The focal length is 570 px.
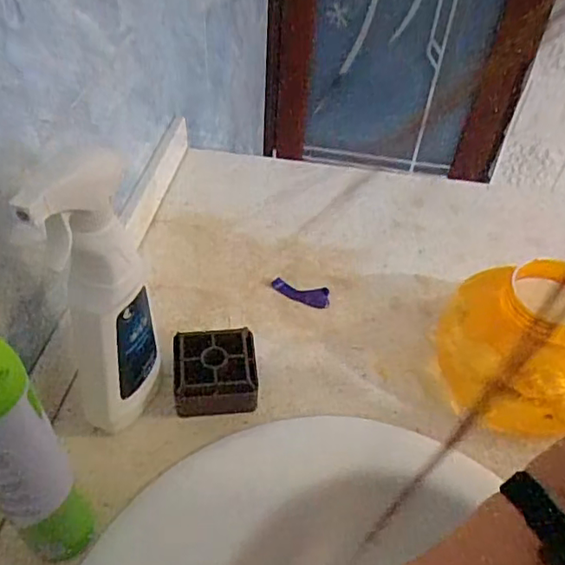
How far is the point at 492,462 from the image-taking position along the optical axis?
52.5 cm

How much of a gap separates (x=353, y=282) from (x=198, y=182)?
296 millimetres

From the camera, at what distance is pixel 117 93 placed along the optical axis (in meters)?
0.643

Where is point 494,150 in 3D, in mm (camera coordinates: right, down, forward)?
(676, -421, 1857)

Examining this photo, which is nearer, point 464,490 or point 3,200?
point 3,200

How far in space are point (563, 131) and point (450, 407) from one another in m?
1.398

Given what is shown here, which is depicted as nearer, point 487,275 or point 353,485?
point 353,485

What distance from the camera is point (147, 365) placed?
1.697 feet

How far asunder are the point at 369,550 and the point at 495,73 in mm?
1385

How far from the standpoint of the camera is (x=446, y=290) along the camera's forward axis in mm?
681

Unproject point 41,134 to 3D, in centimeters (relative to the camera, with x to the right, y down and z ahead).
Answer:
(-20.4, -12.5, 48.5)

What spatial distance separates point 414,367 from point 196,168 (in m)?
0.455

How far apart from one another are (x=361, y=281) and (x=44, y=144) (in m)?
0.379

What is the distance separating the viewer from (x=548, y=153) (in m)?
1.742

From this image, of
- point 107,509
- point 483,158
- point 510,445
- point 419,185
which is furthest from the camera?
point 483,158

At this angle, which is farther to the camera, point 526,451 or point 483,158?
point 483,158

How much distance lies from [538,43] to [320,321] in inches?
50.30

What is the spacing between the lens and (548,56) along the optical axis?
1.532m

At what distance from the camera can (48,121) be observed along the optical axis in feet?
1.623

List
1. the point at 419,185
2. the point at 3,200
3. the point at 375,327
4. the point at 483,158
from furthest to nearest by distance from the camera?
1. the point at 483,158
2. the point at 419,185
3. the point at 375,327
4. the point at 3,200

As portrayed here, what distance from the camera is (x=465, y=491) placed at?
520 millimetres

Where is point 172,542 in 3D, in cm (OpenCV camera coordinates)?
(-9.3, 22.0, 47.9)

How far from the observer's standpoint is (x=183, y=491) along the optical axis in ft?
1.611
